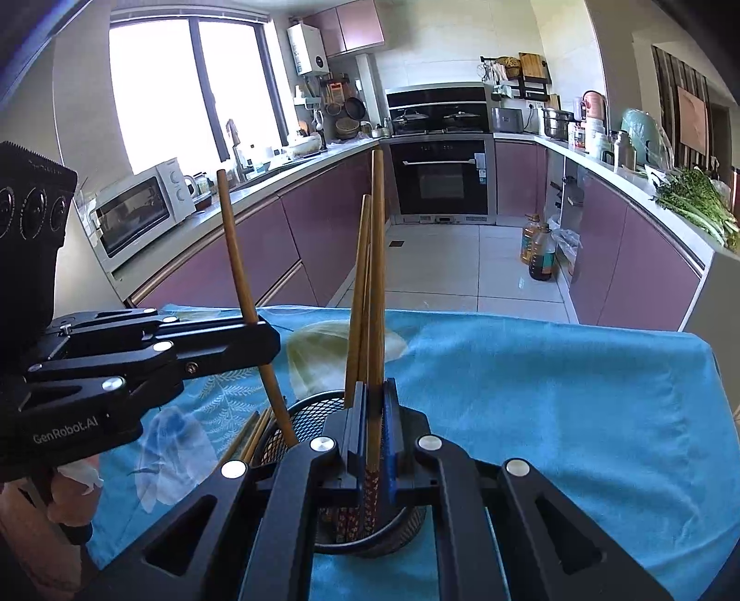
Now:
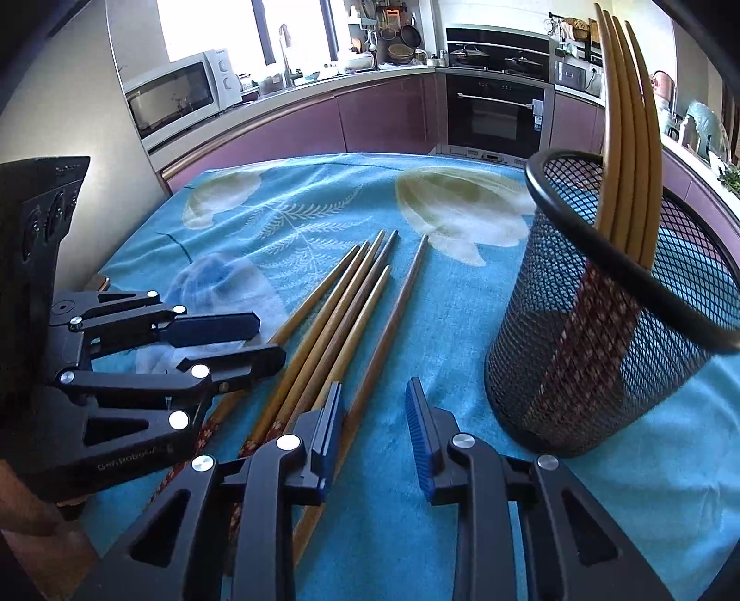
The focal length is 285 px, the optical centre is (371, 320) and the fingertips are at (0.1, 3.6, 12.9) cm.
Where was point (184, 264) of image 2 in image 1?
[156, 411]
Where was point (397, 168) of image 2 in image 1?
[290, 329]
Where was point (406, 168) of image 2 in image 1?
[296, 328]
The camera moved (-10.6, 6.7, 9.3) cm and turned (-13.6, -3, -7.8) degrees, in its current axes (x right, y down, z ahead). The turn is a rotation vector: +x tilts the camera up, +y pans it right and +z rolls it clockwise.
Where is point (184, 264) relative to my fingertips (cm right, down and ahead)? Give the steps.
Same point in image 1: (156, 411)
Lens distortion: too large to triangulate
Depth by eye ≈ 23.6 cm
Right of the camera ≈ -18.8 cm
Down from the camera ≈ -5.6 cm
From the fingertips = (right, down, depth) − fingertips = (-18.8, -5.6, 23.6) − (0.1, 3.6, 12.9) = (-18.9, -9.2, 10.7) cm
Between the fingers? no
